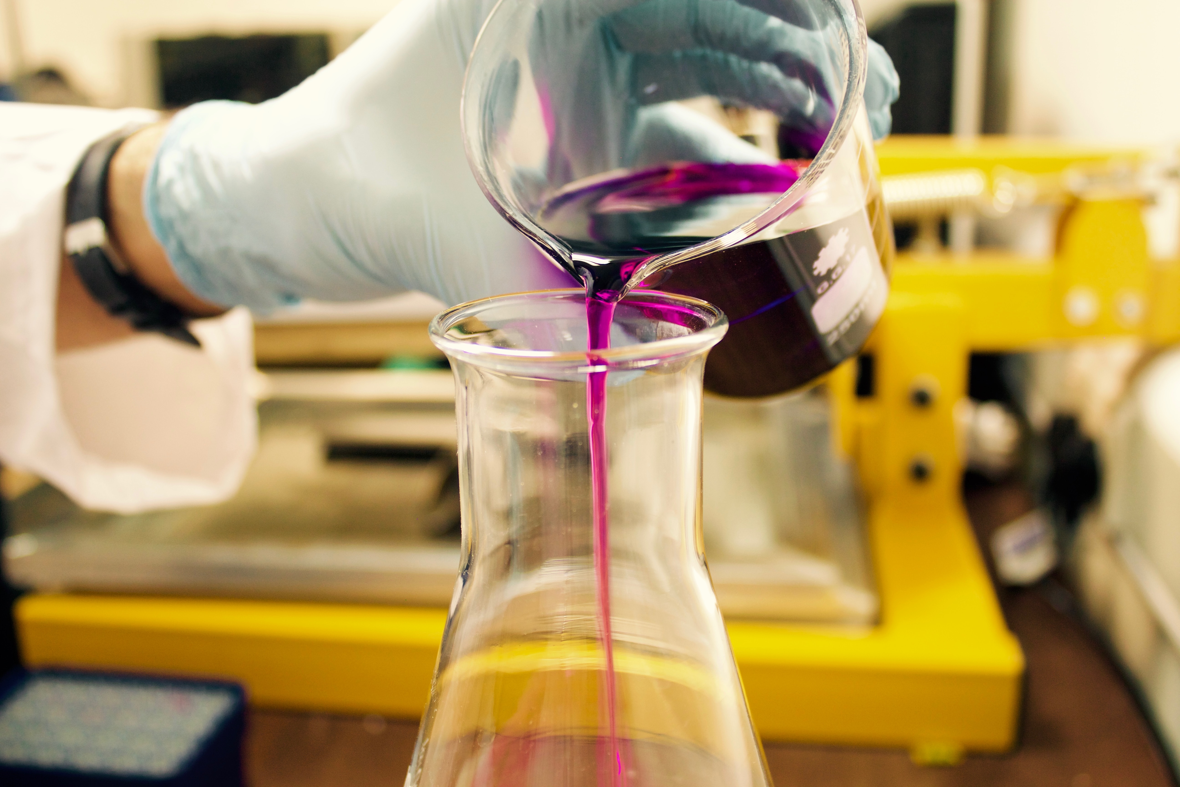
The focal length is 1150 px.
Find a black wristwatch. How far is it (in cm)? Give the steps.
Location: (105, 256)
Edges: (79, 164), (145, 329)
Size in the image = √((145 - 79)² + (329 - 164)²) = 178 px
Real size ≈ 5.0 cm
Depth = focal length · real size / size in the image = 1150 · 5.0 / 178 = 32.3 cm
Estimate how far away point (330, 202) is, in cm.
30.4
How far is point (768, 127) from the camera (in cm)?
29.9
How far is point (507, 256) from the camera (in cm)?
29.6
